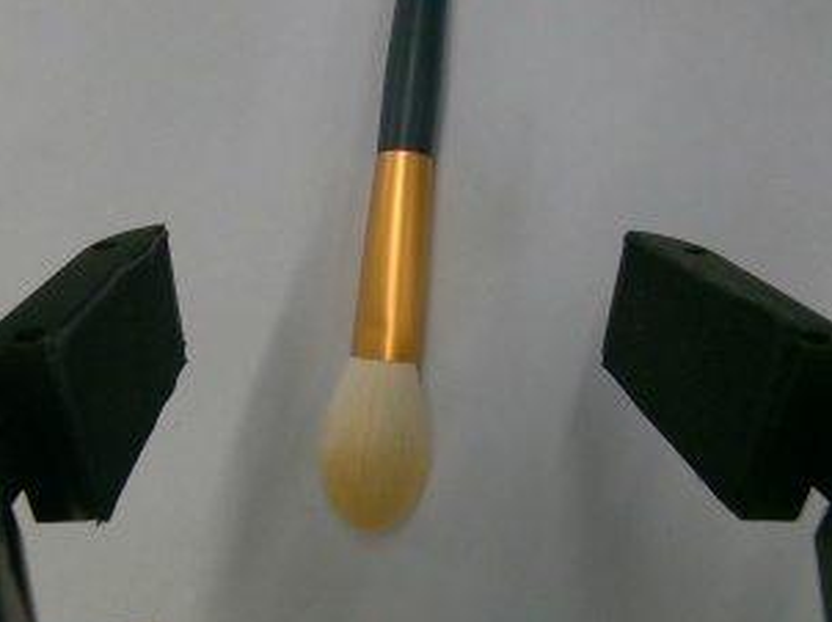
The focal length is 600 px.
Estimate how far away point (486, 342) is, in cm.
14.0
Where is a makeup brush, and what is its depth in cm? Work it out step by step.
Location: (395, 282)
Edge pixels: (372, 527), (389, 46)
Size in the image = √((389 − 372)² + (527 − 46)²) = 481 px
Actual size ≈ 10.8 cm
Depth = focal length × actual size / size in the image = 600 × 10.8 / 481 = 13.5 cm
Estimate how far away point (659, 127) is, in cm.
13.9
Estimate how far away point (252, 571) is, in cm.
14.2
